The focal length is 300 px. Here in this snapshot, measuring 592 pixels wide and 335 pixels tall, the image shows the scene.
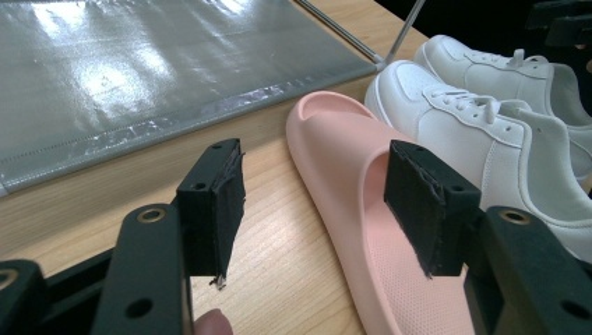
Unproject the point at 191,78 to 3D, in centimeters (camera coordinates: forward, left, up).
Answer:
(32.1, 11.0, 9.4)

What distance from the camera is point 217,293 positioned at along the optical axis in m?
0.20

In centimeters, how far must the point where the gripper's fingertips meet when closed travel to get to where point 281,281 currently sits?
13.8

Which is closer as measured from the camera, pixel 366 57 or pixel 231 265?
pixel 231 265

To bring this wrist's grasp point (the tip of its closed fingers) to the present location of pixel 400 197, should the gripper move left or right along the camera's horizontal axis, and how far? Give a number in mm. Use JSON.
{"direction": "right", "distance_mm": 30}

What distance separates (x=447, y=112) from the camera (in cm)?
28.5

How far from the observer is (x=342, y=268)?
22.9cm

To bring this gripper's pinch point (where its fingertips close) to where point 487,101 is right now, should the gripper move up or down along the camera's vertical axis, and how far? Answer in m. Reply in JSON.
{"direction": "up", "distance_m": 0.054}

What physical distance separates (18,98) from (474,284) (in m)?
0.34

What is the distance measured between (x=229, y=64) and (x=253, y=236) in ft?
0.72

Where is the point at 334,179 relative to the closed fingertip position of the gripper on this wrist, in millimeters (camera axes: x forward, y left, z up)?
(127, -25, -14)

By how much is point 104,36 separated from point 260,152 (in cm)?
22.0

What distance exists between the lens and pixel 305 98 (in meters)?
0.29

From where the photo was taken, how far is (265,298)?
20.5cm

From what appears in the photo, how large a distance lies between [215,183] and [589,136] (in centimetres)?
37.9

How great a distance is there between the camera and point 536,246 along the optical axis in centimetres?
6.1

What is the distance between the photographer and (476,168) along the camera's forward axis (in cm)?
25.4

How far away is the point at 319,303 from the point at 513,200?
0.17m

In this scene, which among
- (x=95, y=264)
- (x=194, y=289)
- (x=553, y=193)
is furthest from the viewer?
(x=553, y=193)

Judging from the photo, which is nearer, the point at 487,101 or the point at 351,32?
the point at 487,101

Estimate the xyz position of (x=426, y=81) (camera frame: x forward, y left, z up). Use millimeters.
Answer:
(335, -145, 96)

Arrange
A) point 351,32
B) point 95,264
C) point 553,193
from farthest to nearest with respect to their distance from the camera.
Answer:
point 351,32 > point 553,193 > point 95,264

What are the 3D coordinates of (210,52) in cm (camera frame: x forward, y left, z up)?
(36.0, 10.2, 13.8)

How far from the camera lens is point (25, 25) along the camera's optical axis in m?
0.30

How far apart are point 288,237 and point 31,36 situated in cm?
31.8

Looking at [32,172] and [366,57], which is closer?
[32,172]

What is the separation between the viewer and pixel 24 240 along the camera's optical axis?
0.616 ft
